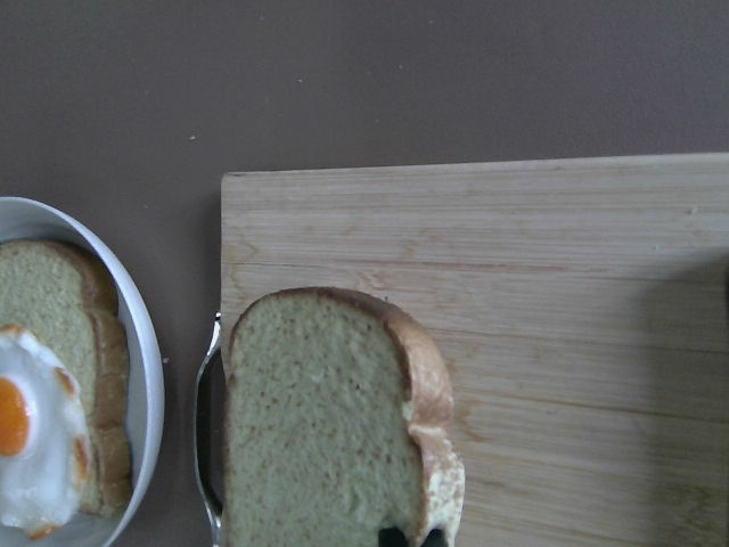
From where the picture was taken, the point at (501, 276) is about 202 mm away.
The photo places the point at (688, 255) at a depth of 181 mm.
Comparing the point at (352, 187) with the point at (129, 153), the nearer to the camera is the point at (352, 187).
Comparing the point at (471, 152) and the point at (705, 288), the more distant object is the point at (471, 152).
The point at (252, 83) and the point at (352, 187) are 80 mm apart.
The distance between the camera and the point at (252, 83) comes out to 254 mm.
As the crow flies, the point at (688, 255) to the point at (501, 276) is 63 mm.
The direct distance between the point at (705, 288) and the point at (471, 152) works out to 99 mm.
